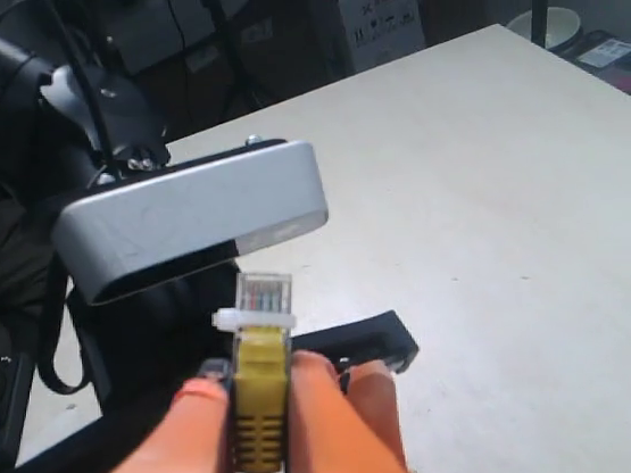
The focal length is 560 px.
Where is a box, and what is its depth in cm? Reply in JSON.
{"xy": [364, 34], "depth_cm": 164.8}
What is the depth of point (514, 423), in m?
0.390
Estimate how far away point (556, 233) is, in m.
0.511
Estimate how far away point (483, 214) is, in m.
0.560
